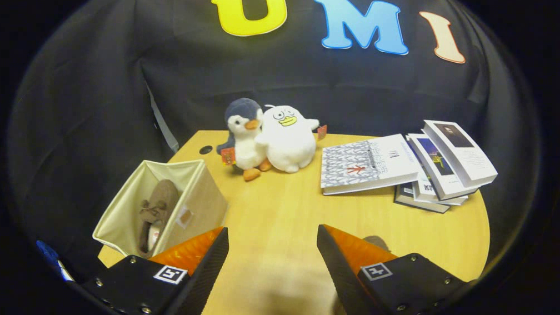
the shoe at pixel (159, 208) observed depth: 31 centimetres
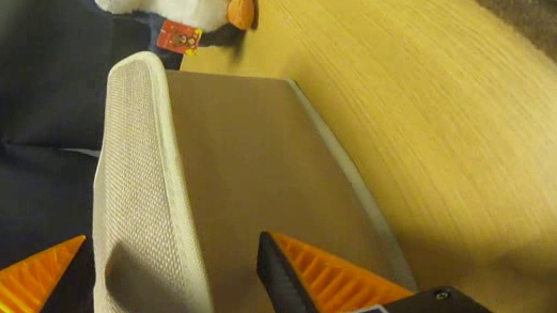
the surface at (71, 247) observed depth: 12 centimetres
